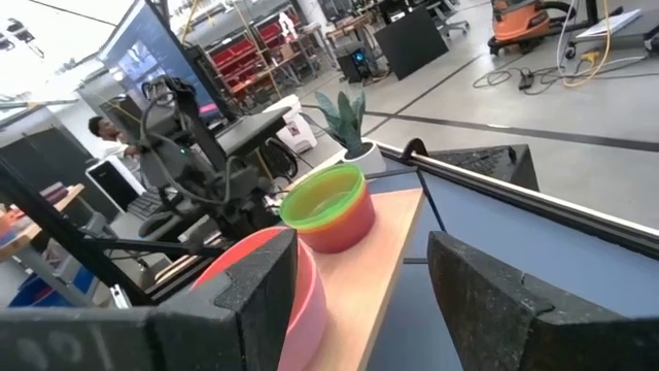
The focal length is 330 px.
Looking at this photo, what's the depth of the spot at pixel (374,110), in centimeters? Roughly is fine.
385
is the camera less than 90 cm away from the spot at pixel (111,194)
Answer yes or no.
No.
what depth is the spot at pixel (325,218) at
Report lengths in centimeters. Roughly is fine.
38
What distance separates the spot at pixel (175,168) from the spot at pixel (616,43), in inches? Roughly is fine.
126
